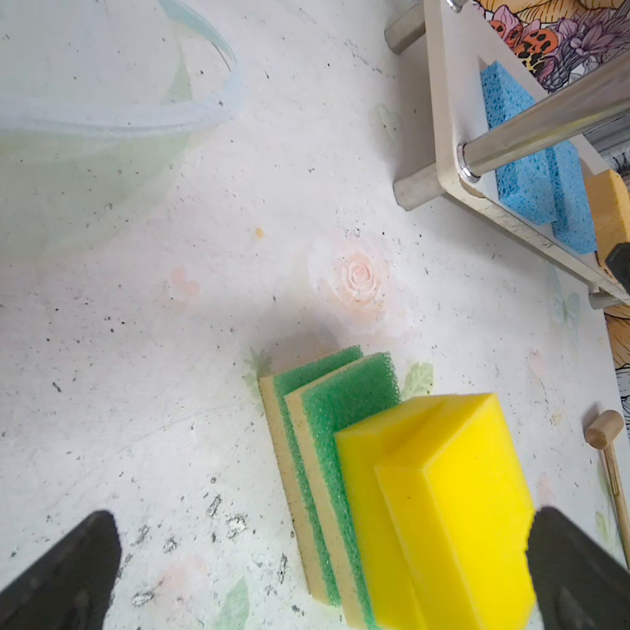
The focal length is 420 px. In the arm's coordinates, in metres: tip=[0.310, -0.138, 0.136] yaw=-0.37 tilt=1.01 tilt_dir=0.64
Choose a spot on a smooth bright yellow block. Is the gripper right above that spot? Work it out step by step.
Smooth bright yellow block: at (452, 480)
Where the gripper would land: (136, 498)
Offset right in the image ≈ 0.090 m
Offset up in the image ≈ 0.007 m
Image right, in the arm's axes = (cos(yaw), sin(yaw)) = (cos(-0.37), sin(-0.37)) = (0.932, -0.362)
Image up, in the arm's axes = (-sin(yaw), cos(yaw)) = (0.362, 0.932)
Move = offset right × image right + offset up × image up = 0.090 × (0.932, -0.362) + 0.007 × (0.362, 0.932) = (0.086, -0.026) m
New position = tip + move = (0.310, -0.138) + (0.086, -0.026) = (0.396, -0.164) m
Distance to move = √(0.086² + (-0.026)²) = 0.090 m
Lined up (within 0.02 m)? 0.090 ≥ 0.02, so no
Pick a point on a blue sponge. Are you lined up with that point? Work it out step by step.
Blue sponge: at (539, 182)
Where the gripper would land: (136, 498)
Offset right in the image ≈ 0.285 m
Offset up in the image ≈ 0.225 m
Image right, in the arm's axes = (cos(yaw), sin(yaw)) = (cos(-0.37), sin(-0.37)) = (0.932, -0.362)
Image up, in the arm's axes = (-sin(yaw), cos(yaw)) = (0.362, 0.932)
Move = offset right × image right + offset up × image up = 0.285 × (0.932, -0.362) + 0.225 × (0.362, 0.932) = (0.347, 0.107) m
New position = tip + move = (0.310, -0.138) + (0.347, 0.107) = (0.657, -0.031) m
Distance to move = √(0.347² + 0.107²) = 0.363 m
Lined up (within 0.02 m)? 0.363 ≥ 0.02, so no
